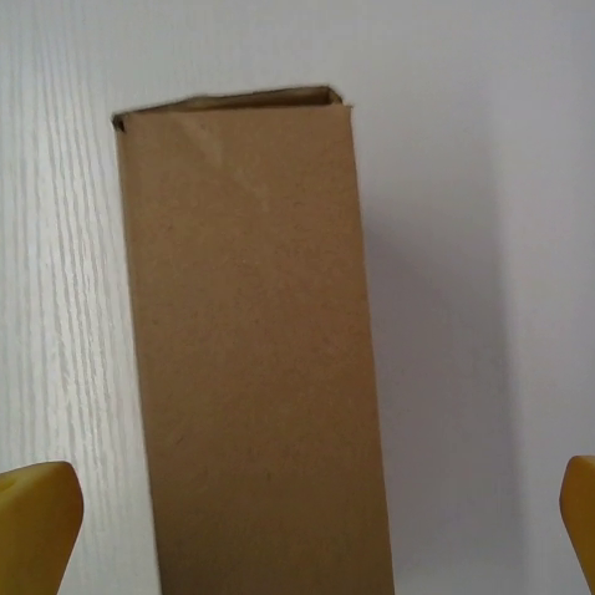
To aim at the paper box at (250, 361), where should the TCP go, across and up or down? Tell me briefly. -> Shift 1.2 cm left and 2.7 cm up.
What's the distance to the paper box from the camera position? Tell me briefly. -> About 8.4 cm.
